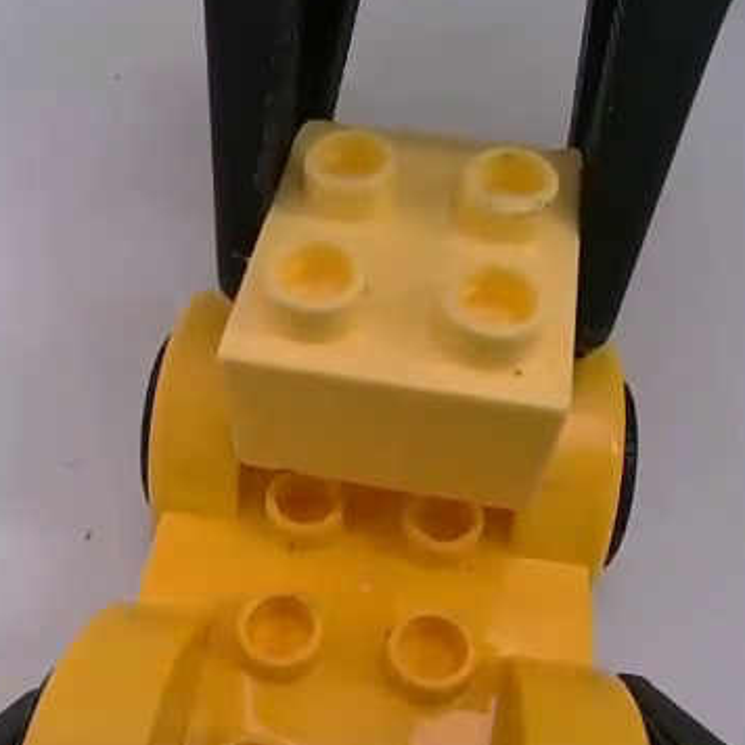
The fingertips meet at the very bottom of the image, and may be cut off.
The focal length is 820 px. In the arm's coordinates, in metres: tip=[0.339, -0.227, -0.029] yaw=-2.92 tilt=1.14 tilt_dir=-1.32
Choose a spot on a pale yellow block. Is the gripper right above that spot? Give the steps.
Pale yellow block: pixel (398, 425)
Spot straight below the gripper: (329, 729)
Gap right in the picture: about 0.009 m
Gap up in the picture: about 0.016 m
Picture right, in the arm's axes = (cos(yaw), sin(yaw)) = (cos(-2.92), sin(-2.92)) = (-0.976, -0.220)
Picture up, in the arm's axes = (-sin(yaw), cos(yaw)) = (0.220, -0.976)
Move = gap right * picture right + gap up * picture up = 0.009 * (-0.976, -0.220) + 0.016 * (0.220, -0.976) = (-0.005, -0.018) m
Target = tip + move = (0.339, -0.227) + (-0.005, -0.018) = (0.334, -0.245) m
Distance to move = sqrt((-0.005)^2 + (-0.018)^2) = 0.019 m
Lined up (within 0.02 m)? 0.019 < 0.02, so yes
